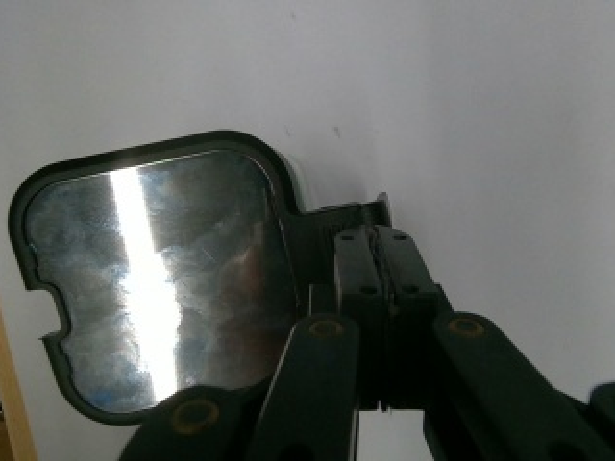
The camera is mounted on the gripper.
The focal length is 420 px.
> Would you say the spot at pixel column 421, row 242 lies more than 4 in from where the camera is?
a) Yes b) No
a)
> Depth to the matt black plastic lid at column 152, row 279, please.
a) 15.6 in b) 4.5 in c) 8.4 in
b)
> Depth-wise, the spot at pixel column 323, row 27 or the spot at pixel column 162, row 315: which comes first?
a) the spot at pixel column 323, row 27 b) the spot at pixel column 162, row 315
b)
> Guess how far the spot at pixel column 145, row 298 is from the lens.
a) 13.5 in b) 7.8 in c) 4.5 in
c)
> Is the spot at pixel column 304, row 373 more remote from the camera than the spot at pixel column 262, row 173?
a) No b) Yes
a)
